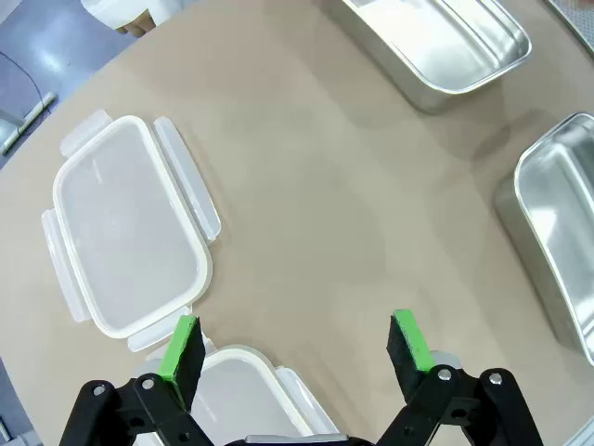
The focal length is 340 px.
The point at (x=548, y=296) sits 20.6 cm from the camera.
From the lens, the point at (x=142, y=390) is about 8.9 cm away.
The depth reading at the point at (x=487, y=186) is 24.3 cm.
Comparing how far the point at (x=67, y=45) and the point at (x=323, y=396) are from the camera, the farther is the point at (x=67, y=45).
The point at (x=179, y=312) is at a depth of 25.0 cm.
